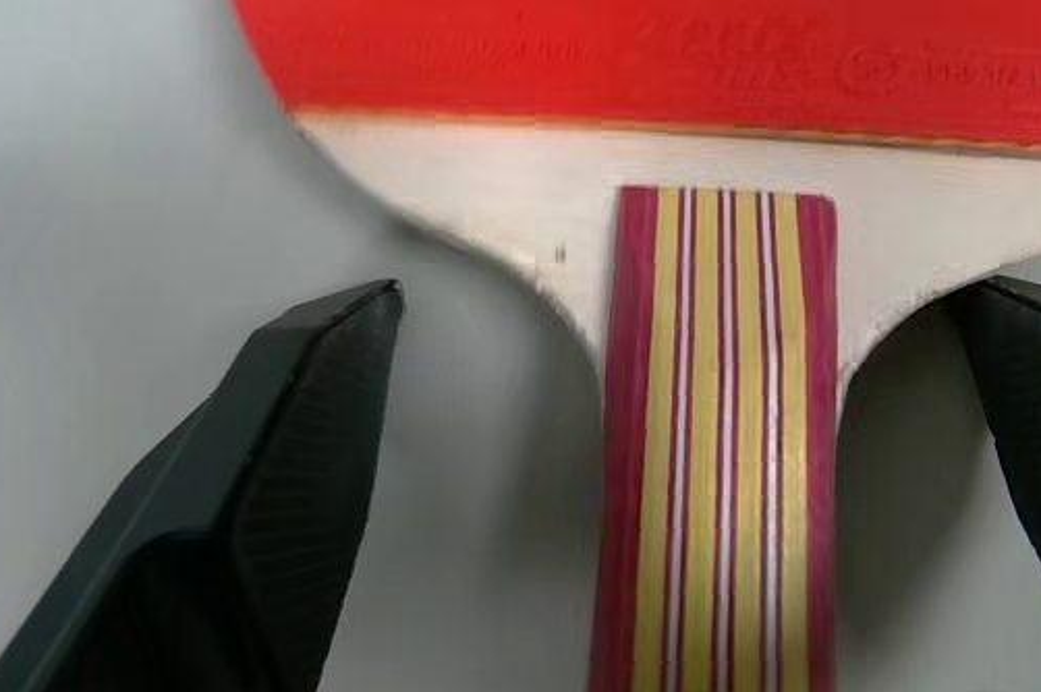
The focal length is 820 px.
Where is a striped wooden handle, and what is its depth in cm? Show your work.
Location: (714, 581)
Edge pixels: (605, 455), (831, 459)
Apparent size = √((831 - 605)² + (459 - 455)²) = 226 px
True size ≈ 2.1 cm
Distance = focal length · true size / apparent size = 820 · 2.1 / 226 = 7.6 cm
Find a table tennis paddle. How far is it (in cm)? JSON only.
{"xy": [760, 38], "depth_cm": 9.9}
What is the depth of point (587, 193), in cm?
9.5
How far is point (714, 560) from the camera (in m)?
0.071
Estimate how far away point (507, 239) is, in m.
0.094
